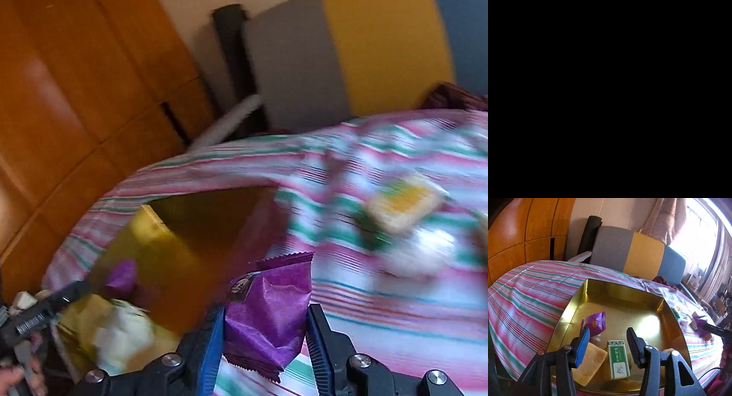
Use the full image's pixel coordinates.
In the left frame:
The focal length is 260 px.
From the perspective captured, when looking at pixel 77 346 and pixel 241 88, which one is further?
pixel 241 88

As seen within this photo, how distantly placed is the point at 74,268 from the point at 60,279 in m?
0.078

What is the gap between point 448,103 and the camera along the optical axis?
427mm

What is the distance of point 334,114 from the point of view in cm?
90.4

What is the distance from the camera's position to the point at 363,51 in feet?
2.335

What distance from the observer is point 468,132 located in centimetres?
27.9

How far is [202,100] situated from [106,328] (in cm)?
140.6

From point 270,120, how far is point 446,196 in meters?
0.943

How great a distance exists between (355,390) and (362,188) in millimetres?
268

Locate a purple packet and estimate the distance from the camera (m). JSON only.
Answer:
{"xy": [268, 318], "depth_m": 0.103}

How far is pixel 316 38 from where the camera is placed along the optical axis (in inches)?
31.11

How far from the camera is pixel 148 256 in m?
0.401

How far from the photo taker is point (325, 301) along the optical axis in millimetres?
204

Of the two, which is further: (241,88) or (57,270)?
(241,88)

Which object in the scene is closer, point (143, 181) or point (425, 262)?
point (425, 262)

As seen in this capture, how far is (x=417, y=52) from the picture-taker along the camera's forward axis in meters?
0.598

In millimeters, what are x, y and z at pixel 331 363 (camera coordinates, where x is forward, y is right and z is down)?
(66, 27, 50)

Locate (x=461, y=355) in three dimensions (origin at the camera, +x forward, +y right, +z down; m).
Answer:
(0.112, 0.156, 0.106)
